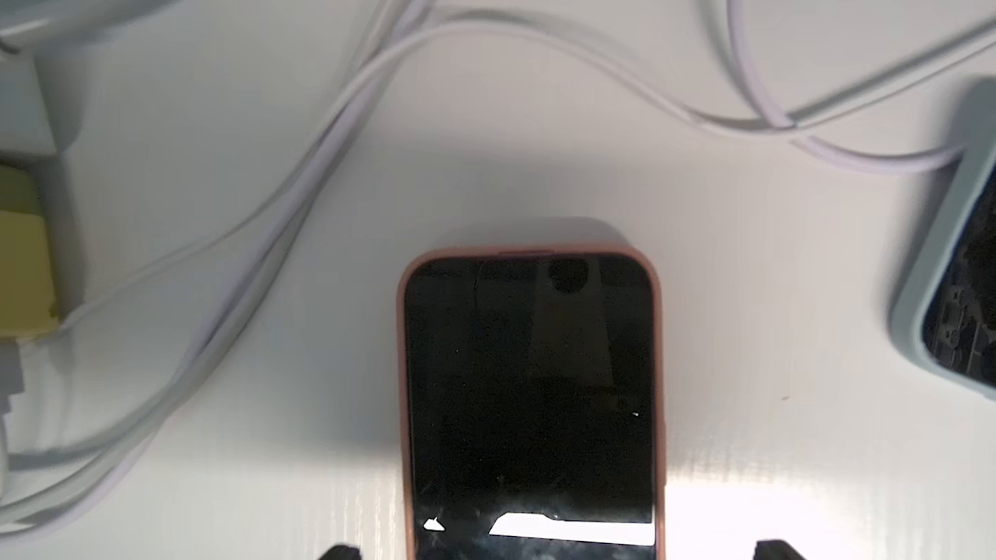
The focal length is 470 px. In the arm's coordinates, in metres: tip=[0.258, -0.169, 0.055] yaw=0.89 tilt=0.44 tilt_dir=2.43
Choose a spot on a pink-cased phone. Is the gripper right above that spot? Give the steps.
Pink-cased phone: at (531, 417)
Going straight down, the gripper lands at: (558, 471)
Offset right in the image ≈ -0.007 m
Offset up in the image ≈ 0.014 m
Image right, in the arm's axes = (cos(yaw), sin(yaw)) = (cos(0.89), sin(0.89)) = (0.629, 0.777)
Image up, in the arm's axes = (-sin(yaw), cos(yaw)) = (-0.777, 0.629)
Move = offset right * image right + offset up * image up = -0.007 * (0.629, 0.777) + 0.014 * (-0.777, 0.629) = (-0.015, 0.003) m
Target = tip + move = (0.258, -0.169) + (-0.015, 0.003) = (0.243, -0.166) m
Distance to move = sqrt((-0.015)^2 + 0.003^2) = 0.015 m
Lined up (within 0.02 m)? 0.015 < 0.02, so yes
